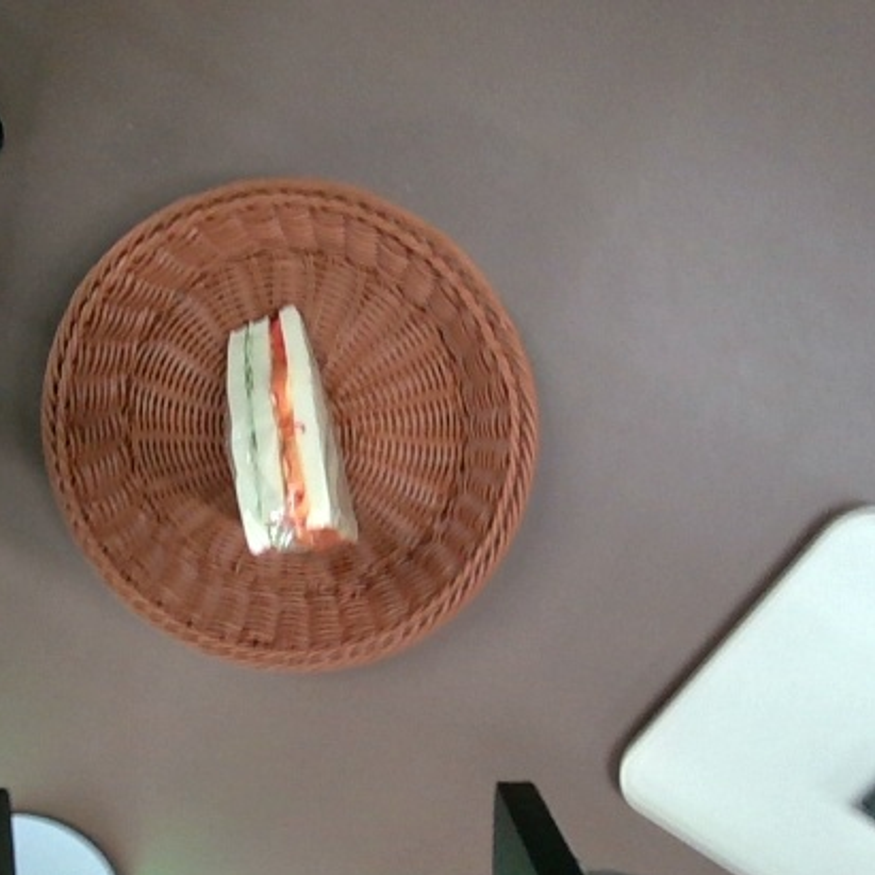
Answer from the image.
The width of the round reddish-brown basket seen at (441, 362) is 0.296 meters.
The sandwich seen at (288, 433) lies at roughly 0.457 meters from the camera.
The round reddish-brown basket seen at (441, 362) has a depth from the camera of 0.518 meters.
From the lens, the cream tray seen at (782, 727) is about 0.580 meters away.
